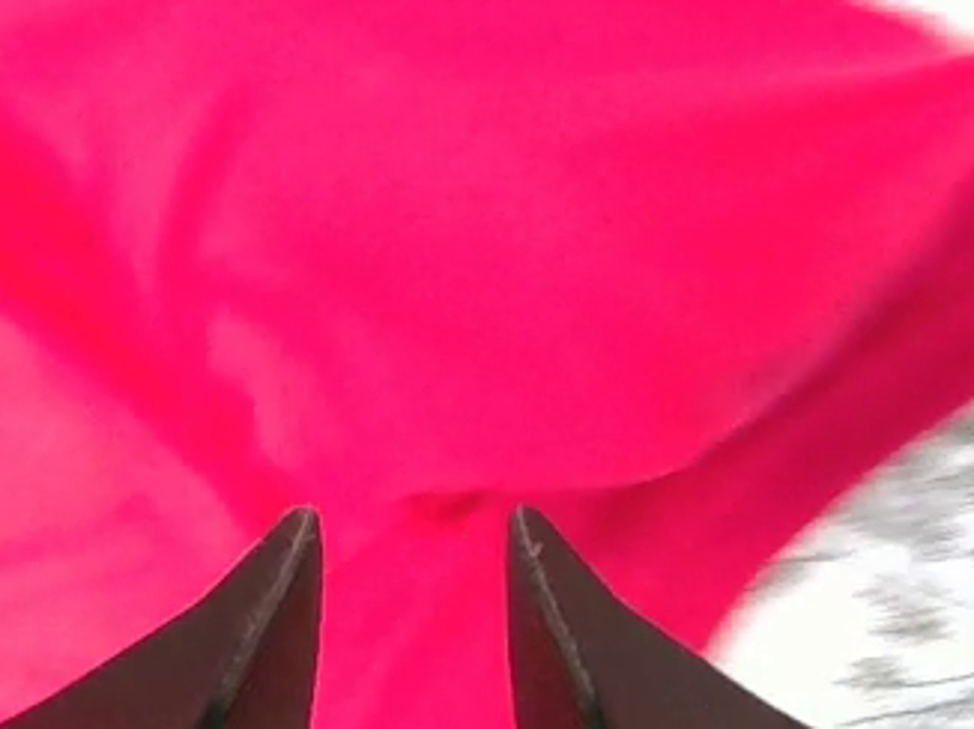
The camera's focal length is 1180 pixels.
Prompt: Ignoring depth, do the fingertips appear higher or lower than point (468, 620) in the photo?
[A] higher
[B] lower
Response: [A] higher

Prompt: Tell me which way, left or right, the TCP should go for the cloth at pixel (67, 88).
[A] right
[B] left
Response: [B] left

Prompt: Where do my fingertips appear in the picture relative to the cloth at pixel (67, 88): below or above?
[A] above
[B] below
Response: [B] below

